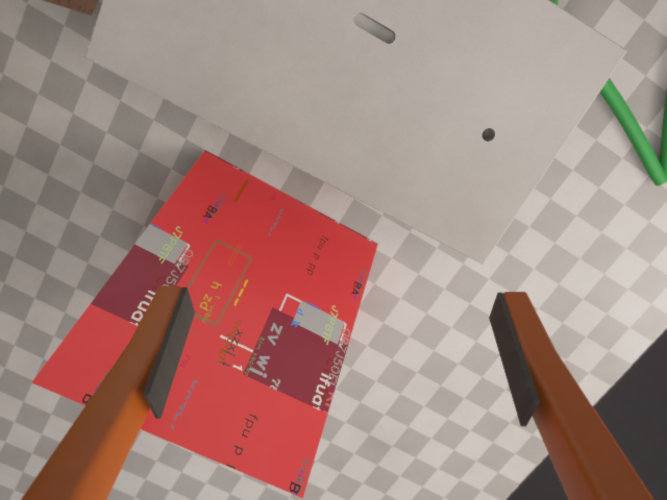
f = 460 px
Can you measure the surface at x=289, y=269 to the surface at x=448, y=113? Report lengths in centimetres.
9.7 cm
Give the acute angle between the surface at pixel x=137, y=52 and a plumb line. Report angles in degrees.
90°
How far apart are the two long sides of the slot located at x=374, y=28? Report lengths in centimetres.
0.5 cm
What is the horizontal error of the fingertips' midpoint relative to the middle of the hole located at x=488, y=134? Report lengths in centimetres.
7.3 cm
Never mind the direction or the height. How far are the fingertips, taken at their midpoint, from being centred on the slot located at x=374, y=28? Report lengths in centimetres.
8.5 cm
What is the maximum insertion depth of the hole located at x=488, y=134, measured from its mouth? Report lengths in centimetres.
0.7 cm
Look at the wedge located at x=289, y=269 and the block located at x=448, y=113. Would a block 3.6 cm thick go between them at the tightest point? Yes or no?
no
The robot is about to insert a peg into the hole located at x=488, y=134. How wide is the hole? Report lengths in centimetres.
0.5 cm
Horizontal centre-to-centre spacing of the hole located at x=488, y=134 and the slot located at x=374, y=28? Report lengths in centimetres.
5.7 cm
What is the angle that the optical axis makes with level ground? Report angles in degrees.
71°
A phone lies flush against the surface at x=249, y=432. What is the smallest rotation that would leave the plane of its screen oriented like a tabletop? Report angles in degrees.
56°
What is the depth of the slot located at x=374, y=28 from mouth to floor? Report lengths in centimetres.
0.4 cm
